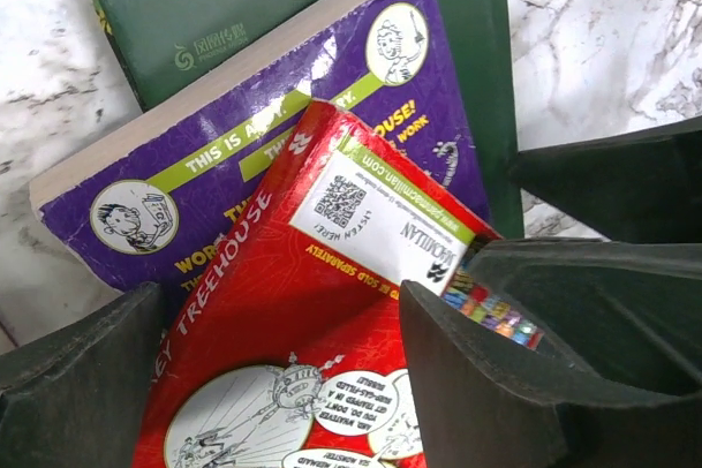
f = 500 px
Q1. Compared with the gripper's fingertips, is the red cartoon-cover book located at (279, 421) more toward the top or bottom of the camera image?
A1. The red cartoon-cover book located at (279, 421) is closer to the bottom edge than the gripper's fingertips.

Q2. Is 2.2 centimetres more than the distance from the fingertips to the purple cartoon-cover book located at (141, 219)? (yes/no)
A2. No

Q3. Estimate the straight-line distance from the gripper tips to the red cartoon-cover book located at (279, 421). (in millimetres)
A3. About 42 millimetres from the red cartoon-cover book located at (279, 421).

